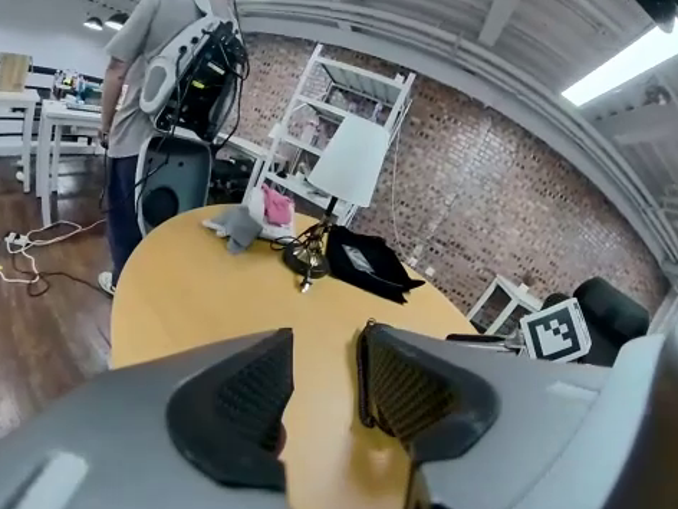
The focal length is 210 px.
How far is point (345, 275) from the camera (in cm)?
61.9
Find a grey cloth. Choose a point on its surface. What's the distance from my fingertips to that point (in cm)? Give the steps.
Where the fingertips would meet: pixel (342, 330), depth ≈ 11.0 cm
Grey cloth: pixel (236, 223), depth ≈ 49.2 cm
Forward = object depth - fingertip depth = 49.2 - 11.0 = 38.2 cm
Right of the fingertips ≈ -22.5 cm
Down from the fingertips ≈ -7.0 cm
Distance = √(forward² + right² + down²) = √(38.2² + (-22.5)² + (-7.0)²) = 44.9 cm
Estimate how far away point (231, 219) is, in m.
0.50
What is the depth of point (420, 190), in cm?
247.8
